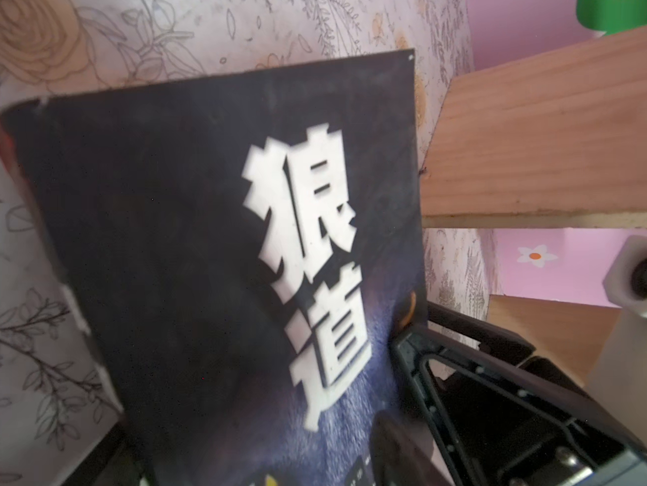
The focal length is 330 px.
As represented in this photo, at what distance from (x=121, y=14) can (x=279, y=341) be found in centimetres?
10.4

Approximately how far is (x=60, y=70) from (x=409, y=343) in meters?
0.163

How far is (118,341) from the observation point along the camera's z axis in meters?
0.064

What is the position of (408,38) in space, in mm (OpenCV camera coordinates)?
(66, -155, 287)

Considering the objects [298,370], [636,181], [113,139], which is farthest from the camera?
[636,181]

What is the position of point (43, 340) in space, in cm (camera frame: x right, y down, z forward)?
(-7.2, 2.4, 7.4)

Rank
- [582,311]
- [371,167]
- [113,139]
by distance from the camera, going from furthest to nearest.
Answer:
[582,311] > [371,167] > [113,139]

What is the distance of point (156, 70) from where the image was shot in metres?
0.098

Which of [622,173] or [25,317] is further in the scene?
[622,173]

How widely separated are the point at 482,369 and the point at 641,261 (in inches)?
3.56

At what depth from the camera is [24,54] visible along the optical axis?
0.068m

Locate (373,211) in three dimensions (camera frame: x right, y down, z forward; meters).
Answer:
(0.018, -0.011, 0.139)

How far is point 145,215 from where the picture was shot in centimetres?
6.7

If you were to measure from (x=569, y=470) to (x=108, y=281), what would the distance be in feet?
0.572

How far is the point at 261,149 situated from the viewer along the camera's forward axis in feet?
0.300

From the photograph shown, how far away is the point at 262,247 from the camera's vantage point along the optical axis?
0.311 ft

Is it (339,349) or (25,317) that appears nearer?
(25,317)

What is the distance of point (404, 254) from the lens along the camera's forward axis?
0.534ft

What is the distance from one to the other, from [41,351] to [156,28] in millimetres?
96

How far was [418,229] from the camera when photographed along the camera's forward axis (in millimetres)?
169

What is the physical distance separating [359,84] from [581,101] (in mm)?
261

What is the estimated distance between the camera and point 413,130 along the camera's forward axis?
6.11 inches

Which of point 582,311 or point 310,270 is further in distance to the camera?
point 582,311
